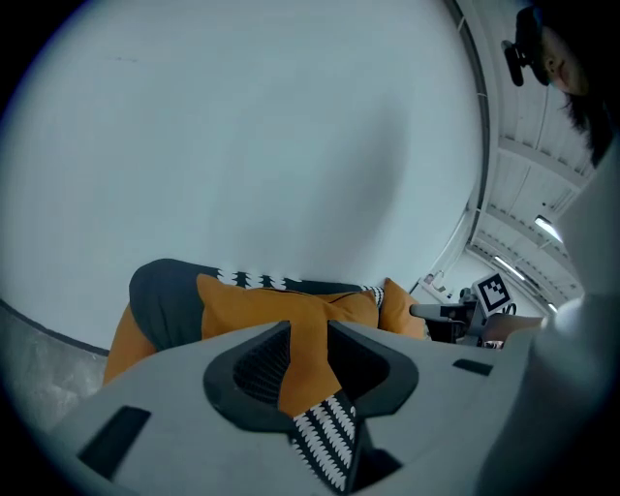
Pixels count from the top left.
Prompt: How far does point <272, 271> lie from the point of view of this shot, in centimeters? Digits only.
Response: 41.2

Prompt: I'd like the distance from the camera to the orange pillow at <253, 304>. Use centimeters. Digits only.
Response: 22.7

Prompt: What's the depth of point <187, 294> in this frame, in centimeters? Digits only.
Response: 24.0

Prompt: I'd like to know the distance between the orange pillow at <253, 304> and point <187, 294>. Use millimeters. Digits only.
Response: 154

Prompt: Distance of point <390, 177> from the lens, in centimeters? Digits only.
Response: 44.3

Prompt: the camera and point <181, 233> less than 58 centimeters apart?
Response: Yes

